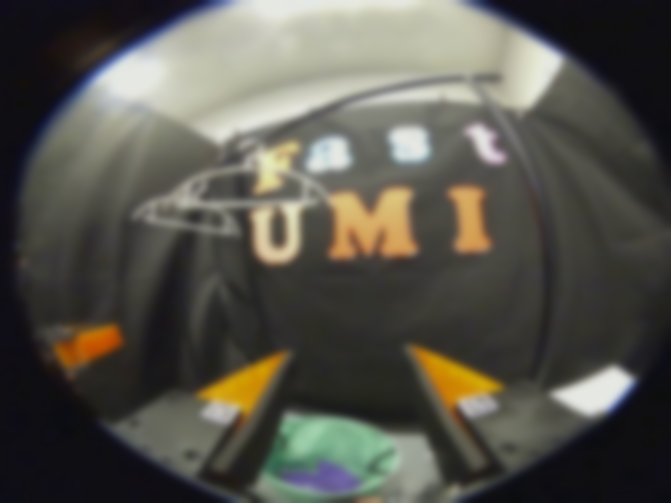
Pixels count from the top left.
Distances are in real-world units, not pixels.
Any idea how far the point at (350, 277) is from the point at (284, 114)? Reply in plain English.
About 1786 mm, straight-line.
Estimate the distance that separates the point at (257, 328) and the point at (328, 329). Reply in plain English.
They're about 437 mm apart.
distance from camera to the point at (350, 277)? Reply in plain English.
Its depth is about 971 mm.
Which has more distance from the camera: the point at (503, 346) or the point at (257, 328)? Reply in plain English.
Probably the point at (257, 328).
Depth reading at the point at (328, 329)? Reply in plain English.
It's 961 mm away.
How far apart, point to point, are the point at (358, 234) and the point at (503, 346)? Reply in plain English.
Around 896 mm, point to point.
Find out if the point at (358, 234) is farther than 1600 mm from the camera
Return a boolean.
False
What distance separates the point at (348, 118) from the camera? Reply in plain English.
1085 mm from the camera.
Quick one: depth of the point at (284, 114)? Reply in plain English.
Close to 1660 mm.
